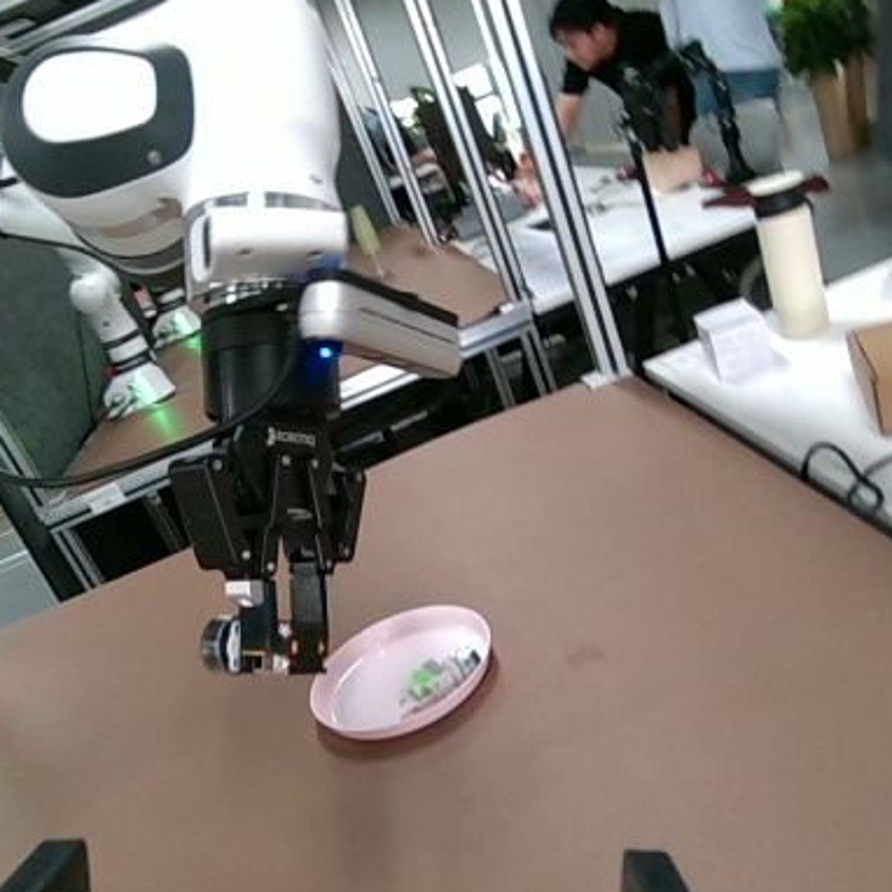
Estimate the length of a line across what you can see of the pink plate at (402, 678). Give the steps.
True size ≈ 18.1 cm
Opposite edges: (315, 718), (488, 631)
Size in the image = √((488 - 315)² + (718 - 631)²) = 194 px
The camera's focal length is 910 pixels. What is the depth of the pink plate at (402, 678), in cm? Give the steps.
Distance = focal length × true size / size in the image = 910 × 18.1 / 194 = 84.9 cm
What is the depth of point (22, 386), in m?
2.159
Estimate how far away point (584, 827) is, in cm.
62.5
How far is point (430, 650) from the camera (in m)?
0.877
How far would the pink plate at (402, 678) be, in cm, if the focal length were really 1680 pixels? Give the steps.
Distance = focal length × true size / size in the image = 1680 × 18.1 / 194 = 156.7 cm
